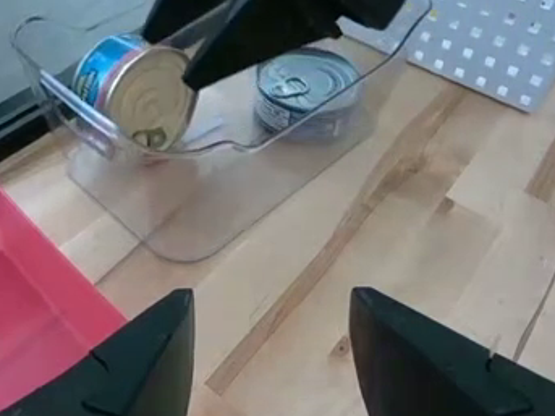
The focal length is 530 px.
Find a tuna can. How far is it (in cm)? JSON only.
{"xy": [311, 73], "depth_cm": 41.7}
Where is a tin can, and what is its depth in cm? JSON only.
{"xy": [128, 81], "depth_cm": 29.4}
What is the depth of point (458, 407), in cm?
6.6
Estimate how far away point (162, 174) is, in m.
0.39
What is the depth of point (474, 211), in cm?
37.7
